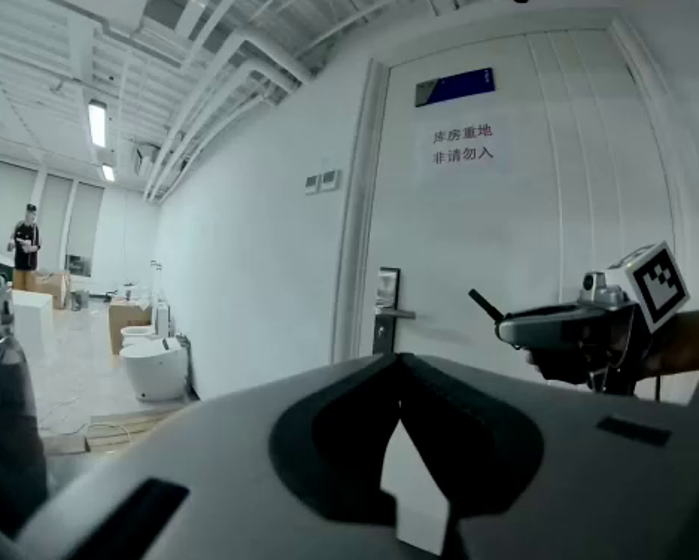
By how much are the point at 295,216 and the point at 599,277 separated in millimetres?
1054

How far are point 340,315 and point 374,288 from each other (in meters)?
0.16

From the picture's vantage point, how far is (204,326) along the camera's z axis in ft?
5.84

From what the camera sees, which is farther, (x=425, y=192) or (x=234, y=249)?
(x=234, y=249)

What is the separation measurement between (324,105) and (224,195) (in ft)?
3.75

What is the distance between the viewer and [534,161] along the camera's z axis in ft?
1.34

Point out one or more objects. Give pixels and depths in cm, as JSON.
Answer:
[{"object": "lock", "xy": [386, 304], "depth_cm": 69.1}]

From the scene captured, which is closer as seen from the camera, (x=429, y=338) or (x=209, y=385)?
(x=429, y=338)

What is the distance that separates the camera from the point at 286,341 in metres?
1.02

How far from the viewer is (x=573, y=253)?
36.7 cm

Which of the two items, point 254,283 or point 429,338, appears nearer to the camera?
point 429,338

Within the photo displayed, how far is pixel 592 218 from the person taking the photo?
1.074ft

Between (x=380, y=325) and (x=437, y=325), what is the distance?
0.18 meters

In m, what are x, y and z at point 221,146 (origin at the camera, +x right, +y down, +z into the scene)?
(-1.373, -1.302, 1.979)

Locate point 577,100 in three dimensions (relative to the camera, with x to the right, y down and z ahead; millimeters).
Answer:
(618, -491, 299)

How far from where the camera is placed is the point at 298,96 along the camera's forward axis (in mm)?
1153

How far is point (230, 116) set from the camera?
1599mm

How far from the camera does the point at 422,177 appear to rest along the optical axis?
625 millimetres
